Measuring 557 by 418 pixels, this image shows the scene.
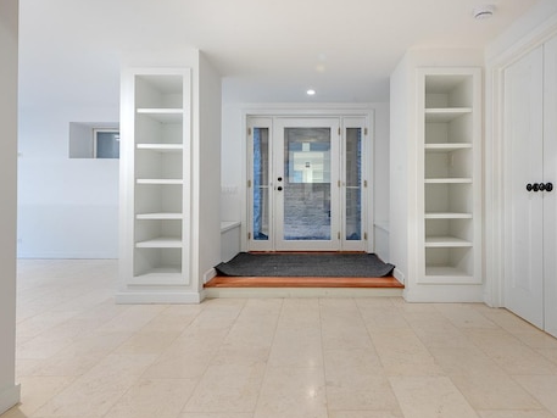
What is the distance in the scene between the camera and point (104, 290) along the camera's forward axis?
397 cm

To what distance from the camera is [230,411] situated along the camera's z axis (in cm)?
162

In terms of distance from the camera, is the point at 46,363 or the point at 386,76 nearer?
the point at 46,363

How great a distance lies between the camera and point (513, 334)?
97.3 inches

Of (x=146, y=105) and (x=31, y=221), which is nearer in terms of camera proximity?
(x=146, y=105)

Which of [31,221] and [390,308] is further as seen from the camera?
[31,221]

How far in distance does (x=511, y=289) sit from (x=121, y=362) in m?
3.07

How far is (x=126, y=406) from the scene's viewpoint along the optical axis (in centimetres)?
170

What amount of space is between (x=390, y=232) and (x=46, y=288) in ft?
12.9

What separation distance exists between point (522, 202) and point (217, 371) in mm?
2639

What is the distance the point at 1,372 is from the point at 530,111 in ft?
12.1

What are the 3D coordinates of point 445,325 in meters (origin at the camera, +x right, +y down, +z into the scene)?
(1.31, 0.91, 2.67)

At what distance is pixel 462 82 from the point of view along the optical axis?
11.3 feet

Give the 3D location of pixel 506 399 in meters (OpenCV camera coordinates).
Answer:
(1.11, 0.92, 1.65)

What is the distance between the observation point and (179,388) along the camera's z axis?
1.85 meters

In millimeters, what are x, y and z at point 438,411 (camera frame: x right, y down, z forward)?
(732, 923, 1570)

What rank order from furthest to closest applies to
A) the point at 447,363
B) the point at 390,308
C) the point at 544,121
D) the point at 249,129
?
the point at 249,129, the point at 390,308, the point at 544,121, the point at 447,363

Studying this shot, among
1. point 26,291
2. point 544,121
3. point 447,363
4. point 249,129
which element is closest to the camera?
point 447,363

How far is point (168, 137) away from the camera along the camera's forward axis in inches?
162

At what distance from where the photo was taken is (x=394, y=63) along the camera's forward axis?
11.9 ft

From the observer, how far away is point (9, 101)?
5.57 ft

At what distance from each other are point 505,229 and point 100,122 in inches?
236

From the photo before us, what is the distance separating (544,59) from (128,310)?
3.97 metres
